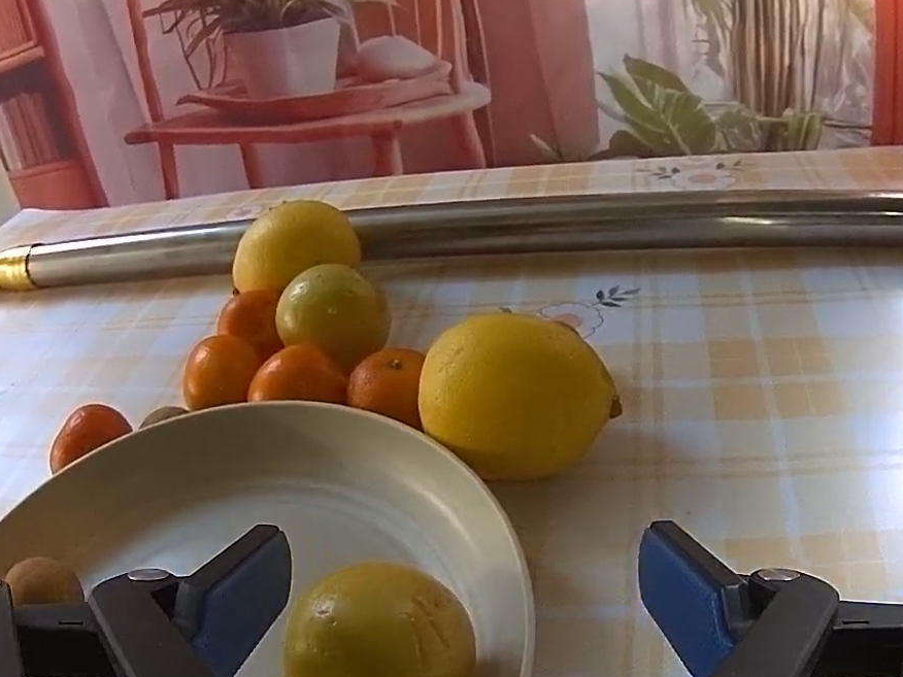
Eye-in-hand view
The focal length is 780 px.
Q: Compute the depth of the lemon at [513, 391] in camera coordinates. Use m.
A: 0.231 m
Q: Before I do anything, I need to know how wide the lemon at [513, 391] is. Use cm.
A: 5.9 cm
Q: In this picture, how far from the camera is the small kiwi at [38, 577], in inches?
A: 8.5 in
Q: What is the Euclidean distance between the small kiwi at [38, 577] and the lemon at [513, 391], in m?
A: 0.166 m
